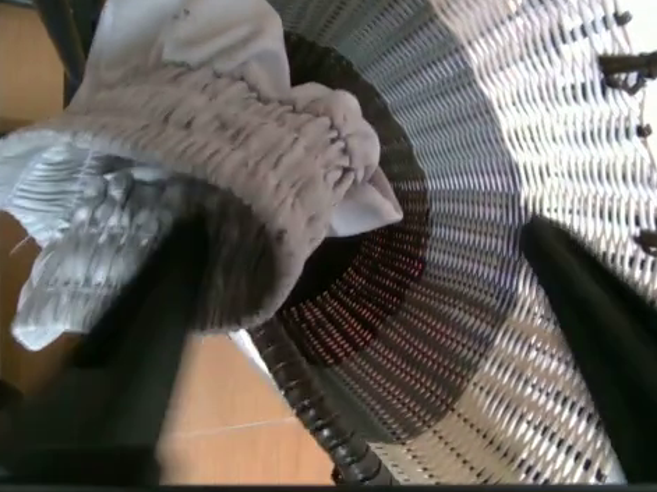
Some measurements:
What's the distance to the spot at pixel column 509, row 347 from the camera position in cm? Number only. 47.2
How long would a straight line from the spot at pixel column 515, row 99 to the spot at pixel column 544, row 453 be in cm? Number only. 31.3
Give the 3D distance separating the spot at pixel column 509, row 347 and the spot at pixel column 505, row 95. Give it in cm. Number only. 25.9
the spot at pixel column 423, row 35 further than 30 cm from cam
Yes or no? Yes.
